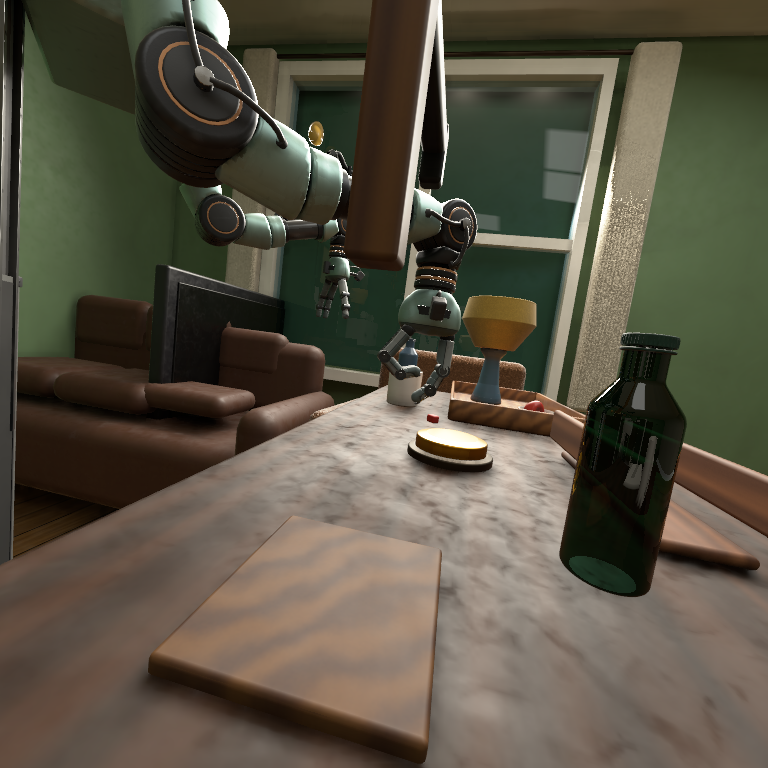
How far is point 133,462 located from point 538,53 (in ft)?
9.275

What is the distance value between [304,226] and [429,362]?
1.050 metres

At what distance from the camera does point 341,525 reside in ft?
0.984

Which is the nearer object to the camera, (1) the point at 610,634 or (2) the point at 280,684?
(2) the point at 280,684

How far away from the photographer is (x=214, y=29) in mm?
320

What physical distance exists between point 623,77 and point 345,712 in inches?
119.84

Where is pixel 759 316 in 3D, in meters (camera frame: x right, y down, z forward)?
(2.110, -0.379, 2.072)

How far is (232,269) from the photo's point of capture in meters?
2.432

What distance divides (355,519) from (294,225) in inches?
31.80

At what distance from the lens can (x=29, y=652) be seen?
158 millimetres

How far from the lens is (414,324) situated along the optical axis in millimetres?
511

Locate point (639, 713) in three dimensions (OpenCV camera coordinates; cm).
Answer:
(11.6, 14.9, 16.7)

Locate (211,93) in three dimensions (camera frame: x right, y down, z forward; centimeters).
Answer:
(-14.6, -24.5, 31.2)

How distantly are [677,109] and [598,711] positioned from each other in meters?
2.975

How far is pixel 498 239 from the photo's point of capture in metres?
2.172

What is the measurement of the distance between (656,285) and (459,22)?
1902 millimetres

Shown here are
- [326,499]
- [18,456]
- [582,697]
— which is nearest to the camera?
[582,697]

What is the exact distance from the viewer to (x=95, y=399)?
1550mm

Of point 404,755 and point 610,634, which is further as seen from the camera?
point 610,634

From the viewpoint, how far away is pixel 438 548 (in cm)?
27.0

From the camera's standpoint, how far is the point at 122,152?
88.86 inches

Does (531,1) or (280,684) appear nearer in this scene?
(280,684)

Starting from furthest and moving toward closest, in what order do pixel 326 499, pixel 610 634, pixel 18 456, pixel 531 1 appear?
pixel 531 1
pixel 18 456
pixel 326 499
pixel 610 634
